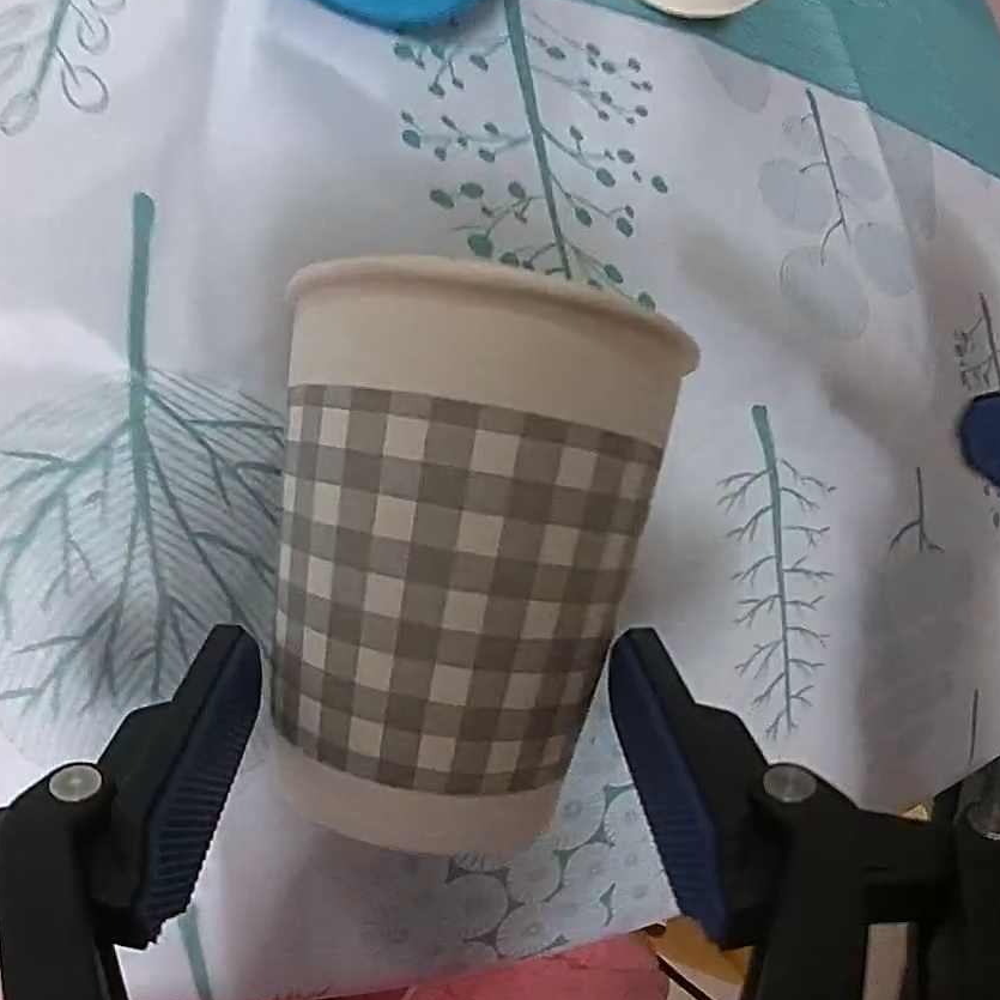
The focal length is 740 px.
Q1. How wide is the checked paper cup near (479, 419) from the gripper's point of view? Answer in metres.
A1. 0.054 m or so.

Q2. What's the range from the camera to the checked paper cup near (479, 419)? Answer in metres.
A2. It's 0.097 m away.

